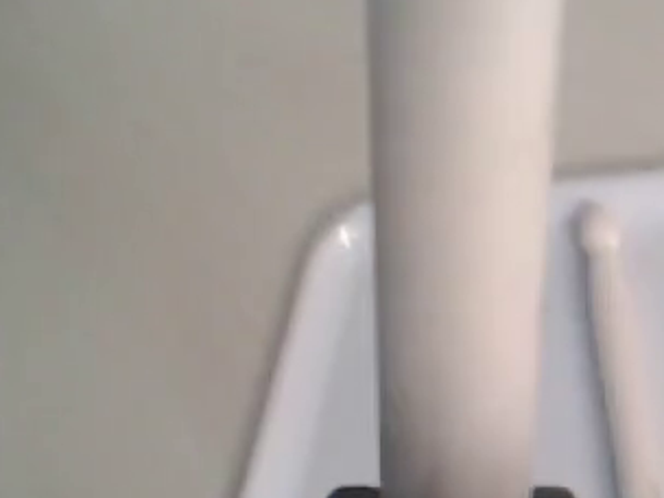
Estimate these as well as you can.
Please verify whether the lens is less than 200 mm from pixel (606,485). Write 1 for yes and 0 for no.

0

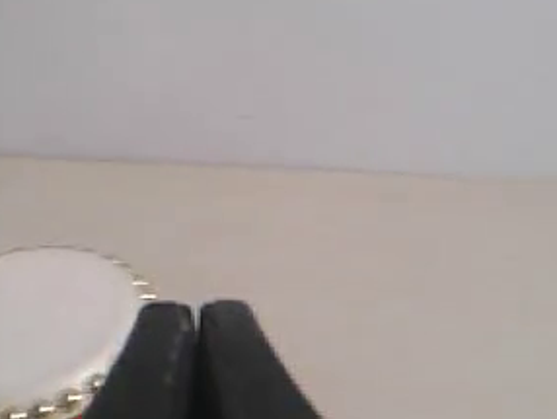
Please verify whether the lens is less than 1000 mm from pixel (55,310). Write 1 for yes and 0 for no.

1

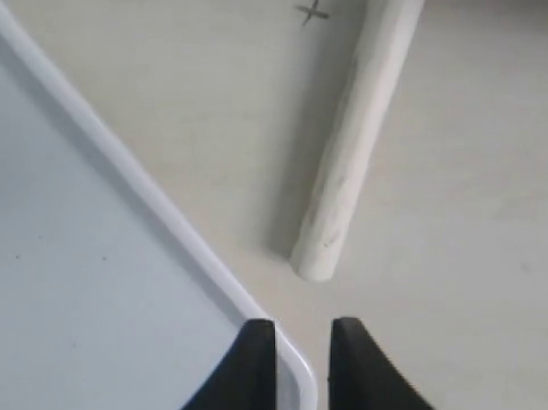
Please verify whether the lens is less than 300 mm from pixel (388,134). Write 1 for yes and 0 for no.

1

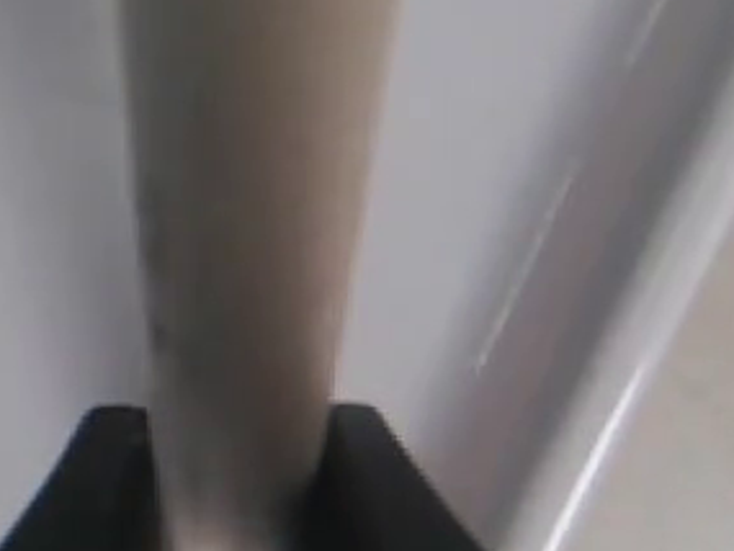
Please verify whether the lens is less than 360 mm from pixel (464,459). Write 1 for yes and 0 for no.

1

